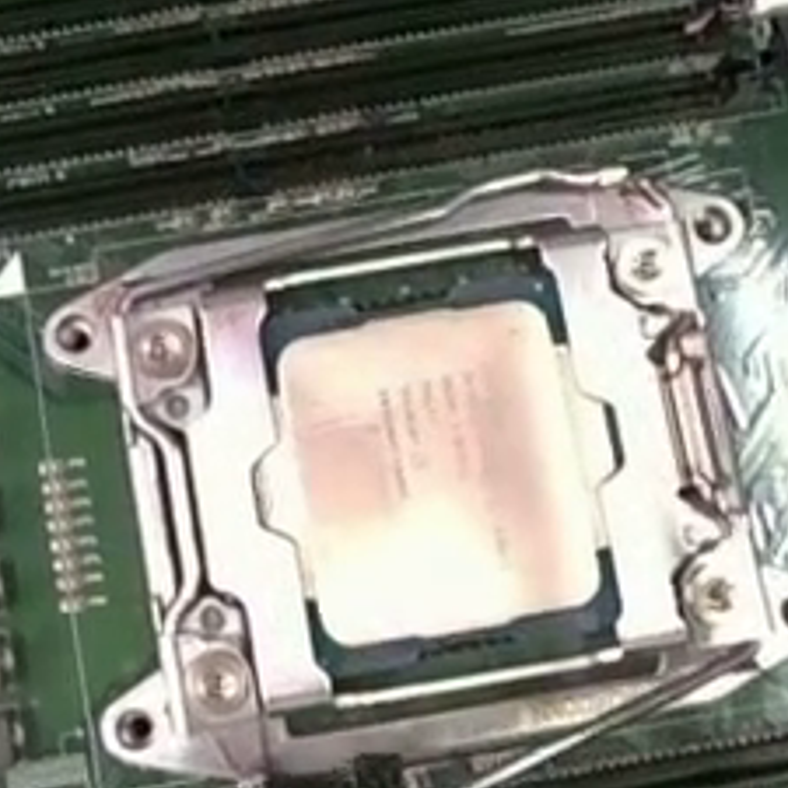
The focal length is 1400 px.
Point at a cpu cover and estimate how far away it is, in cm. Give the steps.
Location: (197, 492)
Edges: (142, 530), (730, 417)
Size in the image = sqrt((730 - 142)^2 + (530 - 417)^2) = 599 px
Real size: about 8.4 cm
Depth = focal length * real size / size in the image = 1400 * 8.4 / 599 = 19.6 cm
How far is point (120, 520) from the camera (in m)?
0.198
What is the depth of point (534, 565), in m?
0.188
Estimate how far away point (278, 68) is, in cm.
20.7
